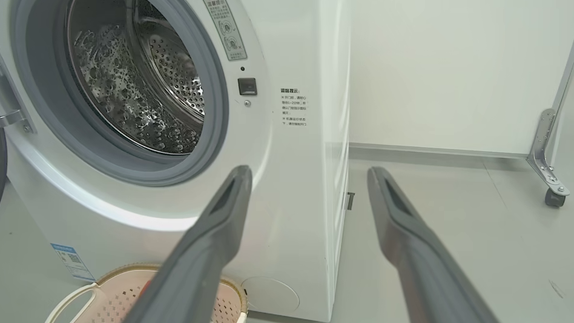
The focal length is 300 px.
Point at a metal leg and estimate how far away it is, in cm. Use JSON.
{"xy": [557, 191], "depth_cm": 79.1}
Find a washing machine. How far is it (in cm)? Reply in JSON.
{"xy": [132, 54], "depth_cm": 75.3}
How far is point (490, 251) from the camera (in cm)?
69.8
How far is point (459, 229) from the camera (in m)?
0.769
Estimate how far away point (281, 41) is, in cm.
31.1
